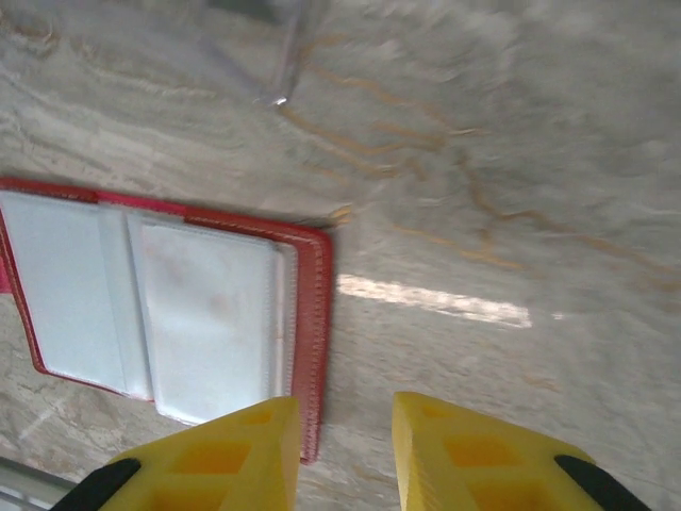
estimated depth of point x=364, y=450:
17.6 centimetres
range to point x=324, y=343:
15.5 centimetres
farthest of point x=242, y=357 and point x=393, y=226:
point x=242, y=357
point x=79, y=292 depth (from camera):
18.1 centimetres
